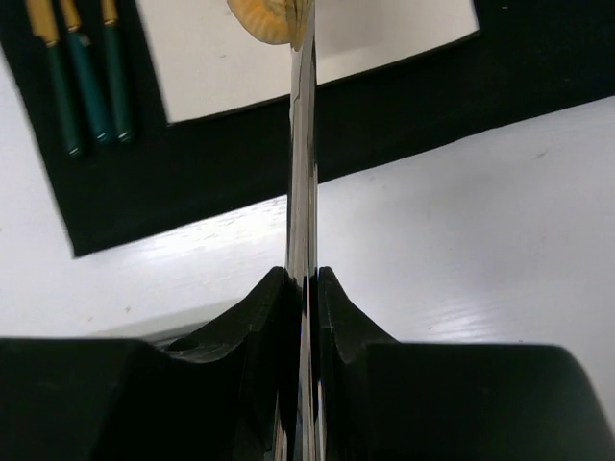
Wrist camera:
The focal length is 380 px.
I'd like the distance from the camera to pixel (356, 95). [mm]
Its depth is about 251 mm.
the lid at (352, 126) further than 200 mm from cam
I can't find the lid in this picture.
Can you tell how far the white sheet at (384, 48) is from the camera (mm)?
I'd estimate 240 mm.
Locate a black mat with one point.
(192, 192)
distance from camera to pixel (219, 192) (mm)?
Estimated at 272 mm.
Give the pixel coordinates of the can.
I can't see the can here.
